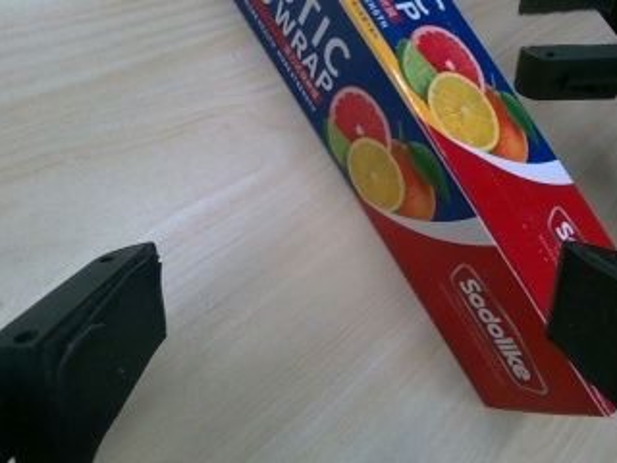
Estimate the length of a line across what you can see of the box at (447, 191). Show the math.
Actual span ~ 7.2 cm
Edge pixels: (381, 233), (541, 133)
Span in pixels = sqrt((541 - 381)**2 + (233 - 133)**2) = 189 px
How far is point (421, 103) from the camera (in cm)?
14.3
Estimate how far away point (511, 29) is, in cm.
26.4
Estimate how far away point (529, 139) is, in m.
0.156
